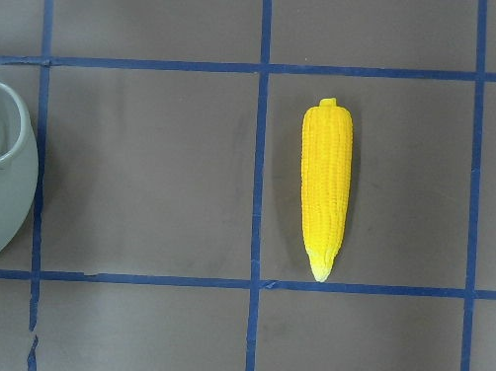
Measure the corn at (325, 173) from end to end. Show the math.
Physical span ≈ 18.9 cm
Endpoints: (322, 280), (328, 99)
Apparent span = √((328 − 322)² + (280 − 99)²) = 181 px
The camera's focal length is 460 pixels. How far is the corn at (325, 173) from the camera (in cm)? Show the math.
Distance from the camera = focal length × physical span / apparent span = 460 × 18.9 / 181 = 48.0 cm
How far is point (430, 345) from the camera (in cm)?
51.1
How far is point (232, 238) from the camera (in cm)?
51.2
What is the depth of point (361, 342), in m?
0.513
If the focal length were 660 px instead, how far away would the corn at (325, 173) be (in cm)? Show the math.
Distance from the camera = focal length × physical span / apparent span = 660 × 18.9 / 181 = 68.9 cm
